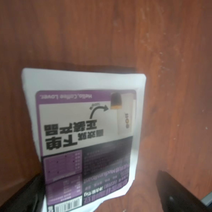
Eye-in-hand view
What 3D move, in the hand's own frame, puts the fingertips on the loose purple coffee pouch at x=86, y=128 (cm)?
Left: 1.3 centimeters / up: 3.5 centimeters / forward: 1.2 centimeters.

